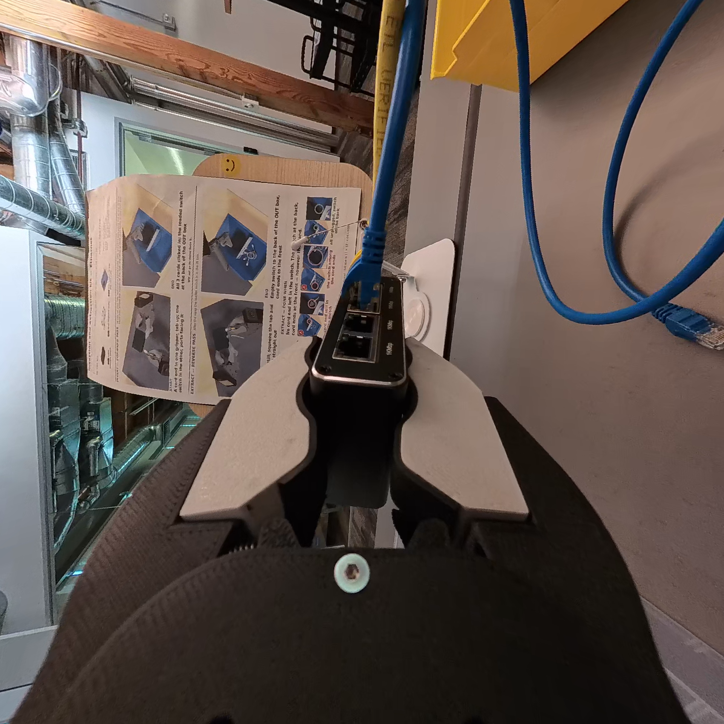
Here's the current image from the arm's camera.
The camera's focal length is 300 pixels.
measured distance the spot at 294,462 to the switch located at 362,344 - 0.043 m.
the switch located at 362,344 vs the spot at 23,577 closest - The switch located at 362,344.
the spot at 41,258 z distance from camera - 2.102 m.
the spot at 428,244 observed depth - 0.487 m.
further back: the spot at 149,544 or the spot at 59,450 - The spot at 59,450.
farther one between the spot at 294,462 and the spot at 379,532 - The spot at 379,532.
d(the spot at 428,244, the spot at 23,577) - 3.585 m.
